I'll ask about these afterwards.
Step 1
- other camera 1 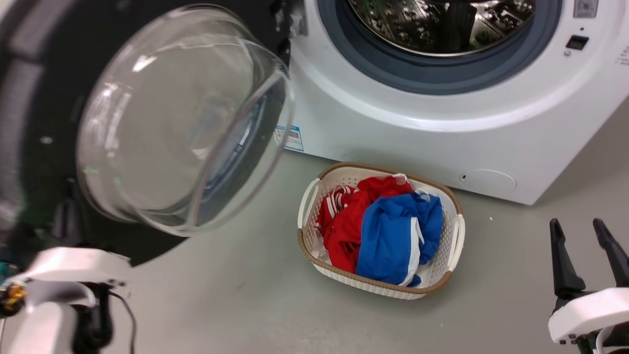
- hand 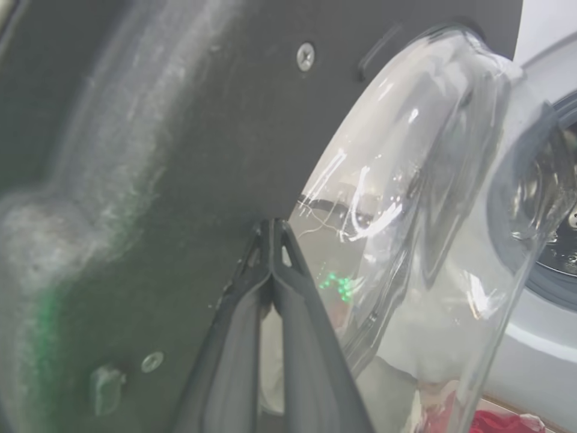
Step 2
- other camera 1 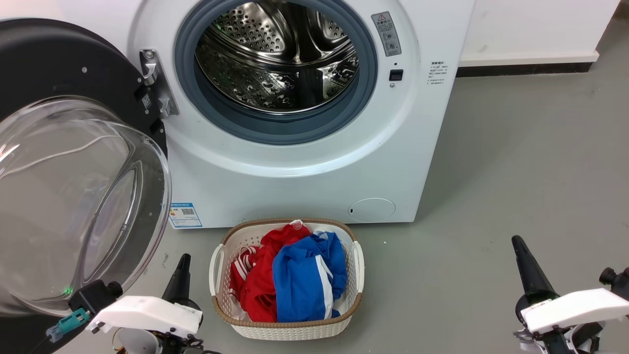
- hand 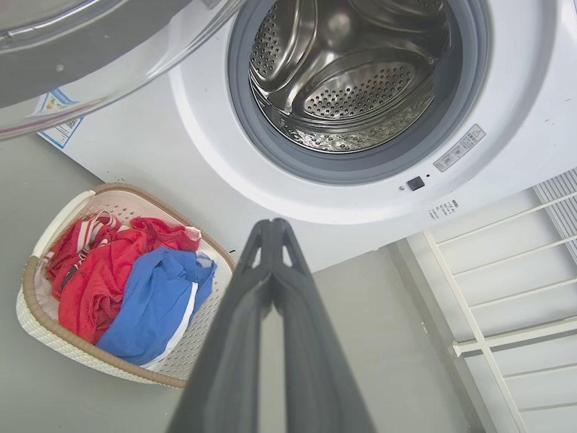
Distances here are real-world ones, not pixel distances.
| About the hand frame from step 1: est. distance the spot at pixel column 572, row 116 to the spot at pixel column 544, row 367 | 39.7 centimetres |
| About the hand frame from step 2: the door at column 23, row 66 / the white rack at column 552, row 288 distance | 223.4 centimetres |
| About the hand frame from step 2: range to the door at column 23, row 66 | 22.6 centimetres |
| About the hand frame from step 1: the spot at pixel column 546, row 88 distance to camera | 34.6 centimetres |
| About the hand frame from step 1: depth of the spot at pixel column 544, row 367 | 47.3 centimetres |
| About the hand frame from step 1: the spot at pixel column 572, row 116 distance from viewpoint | 34.6 centimetres |
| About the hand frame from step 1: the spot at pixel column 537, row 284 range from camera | 44.4 centimetres |
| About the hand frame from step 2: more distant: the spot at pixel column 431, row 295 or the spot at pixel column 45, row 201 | the spot at pixel column 431, row 295 |
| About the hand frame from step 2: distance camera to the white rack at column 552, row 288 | 160.7 centimetres |
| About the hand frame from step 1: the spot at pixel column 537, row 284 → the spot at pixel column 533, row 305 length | 3.9 centimetres |
